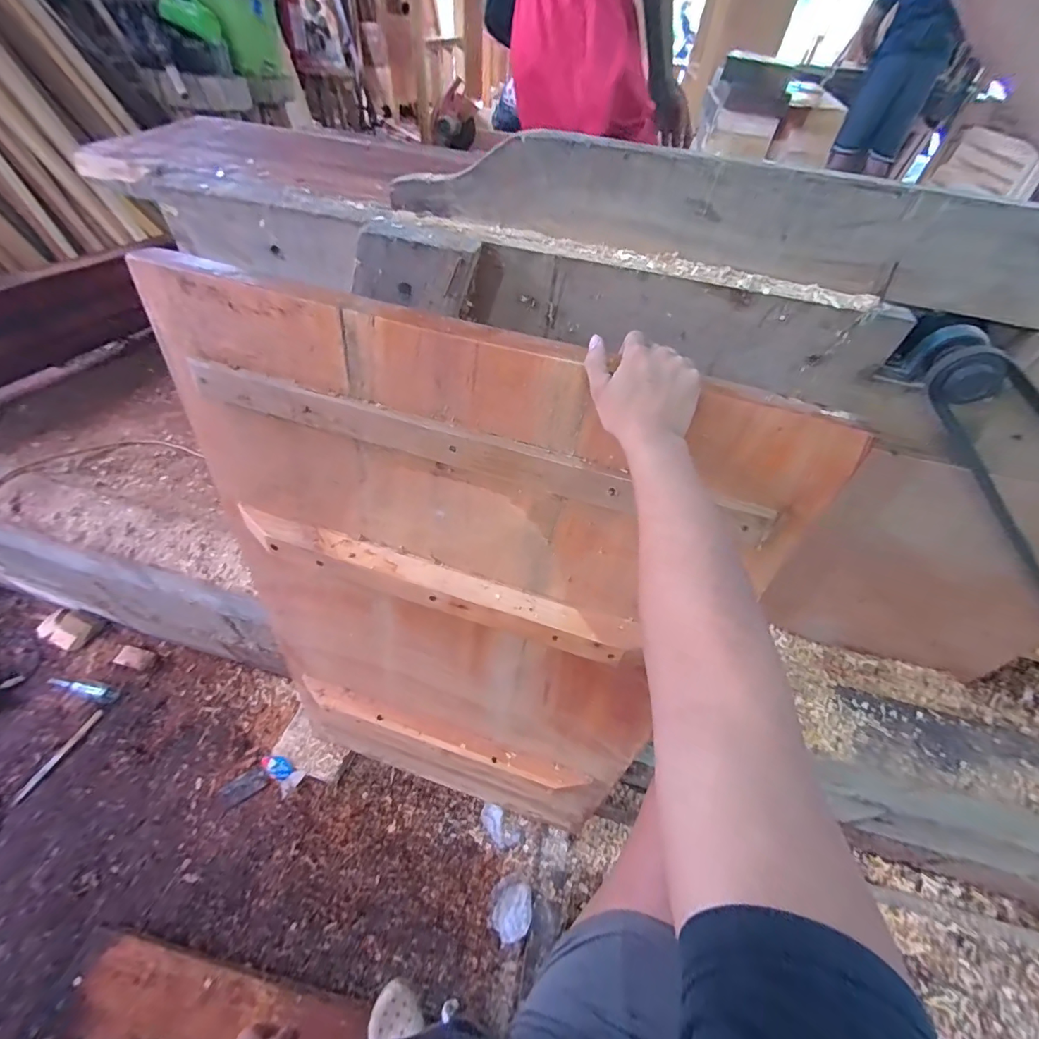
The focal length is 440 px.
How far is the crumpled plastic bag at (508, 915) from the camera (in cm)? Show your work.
Edges: (516, 877), (505, 946)
True size ≈ 17.9 cm
Size in the image = √((516 − 505)² + (946 − 877)²) = 70 px
Distance = focal length × true size / size in the image = 440 × 17.9 / 70 = 112.5 cm
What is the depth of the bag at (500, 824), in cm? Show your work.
Edges: (484, 804), (519, 846)
True size ≈ 15.4 cm
Size in the image = √((519 − 484)² + (846 − 804)²) = 55 px
Distance = focal length × true size / size in the image = 440 × 15.4 / 55 = 123.2 cm
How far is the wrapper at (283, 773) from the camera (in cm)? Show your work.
Edges: (264, 757), (289, 795)
True size ≈ 13.2 cm
Size in the image = √((289 − 264)² + (795 − 757)²) = 45 px
Distance = focal length × true size / size in the image = 440 × 13.2 / 45 = 129.1 cm
